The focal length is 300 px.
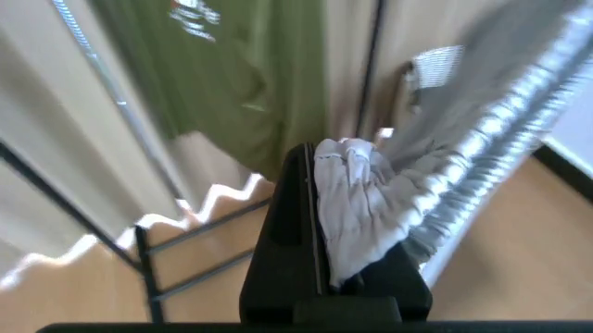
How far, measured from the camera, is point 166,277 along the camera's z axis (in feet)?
3.271

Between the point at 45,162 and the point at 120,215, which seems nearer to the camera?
the point at 45,162

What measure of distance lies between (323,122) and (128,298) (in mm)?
889

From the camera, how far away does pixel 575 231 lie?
1.076 meters

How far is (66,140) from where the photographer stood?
0.753m

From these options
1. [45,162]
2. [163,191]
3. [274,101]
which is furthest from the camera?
[163,191]

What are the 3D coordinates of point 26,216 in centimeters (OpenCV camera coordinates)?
(-75.4, 13.9, 85.6)

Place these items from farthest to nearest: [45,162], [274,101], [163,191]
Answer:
[163,191] → [45,162] → [274,101]

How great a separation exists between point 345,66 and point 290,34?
57.0 centimetres

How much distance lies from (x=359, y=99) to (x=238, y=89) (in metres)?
0.603

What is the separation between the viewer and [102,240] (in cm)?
74.6

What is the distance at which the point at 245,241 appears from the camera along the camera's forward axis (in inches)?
41.86

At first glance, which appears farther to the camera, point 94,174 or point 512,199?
point 512,199

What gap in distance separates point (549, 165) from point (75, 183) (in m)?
1.702

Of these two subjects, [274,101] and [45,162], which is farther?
[45,162]

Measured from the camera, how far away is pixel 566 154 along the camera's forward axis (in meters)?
1.178

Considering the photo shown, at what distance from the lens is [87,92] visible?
66.0cm

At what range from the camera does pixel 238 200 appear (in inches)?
45.53

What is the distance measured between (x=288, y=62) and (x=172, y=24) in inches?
10.15

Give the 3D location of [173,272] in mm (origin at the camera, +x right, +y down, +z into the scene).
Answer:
(-398, 348, 1007)

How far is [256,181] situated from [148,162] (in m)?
0.418

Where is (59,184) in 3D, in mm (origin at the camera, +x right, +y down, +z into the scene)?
(-619, 44, 801)

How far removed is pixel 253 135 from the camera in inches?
24.84
